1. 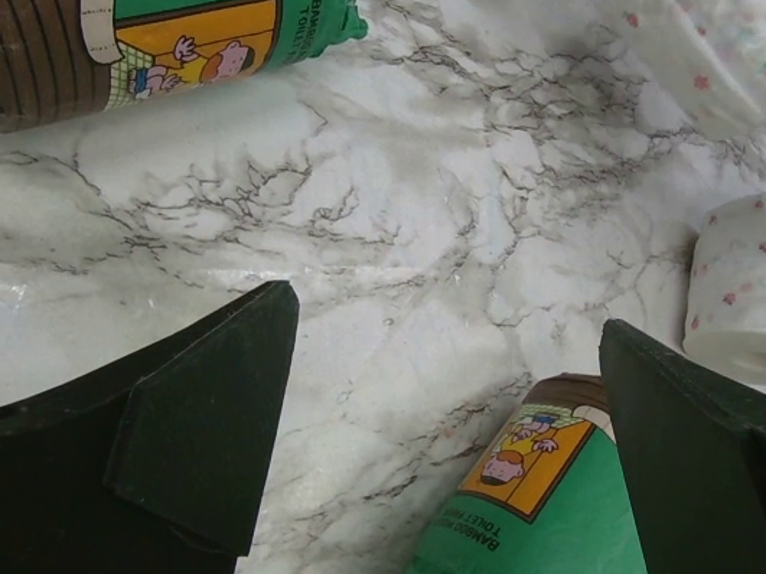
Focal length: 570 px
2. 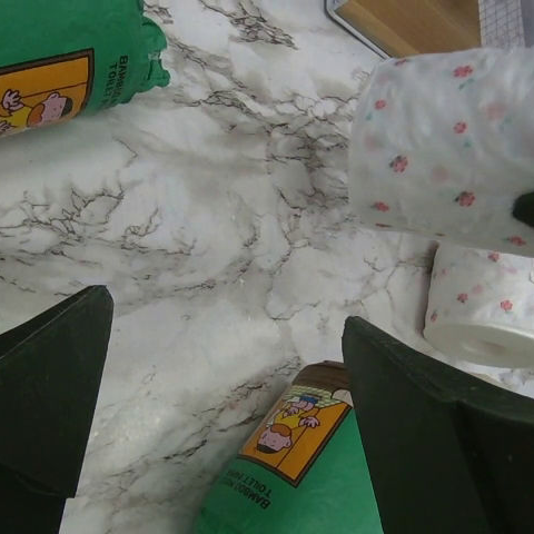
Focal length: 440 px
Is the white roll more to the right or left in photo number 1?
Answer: right
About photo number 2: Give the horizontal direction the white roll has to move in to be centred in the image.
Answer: left
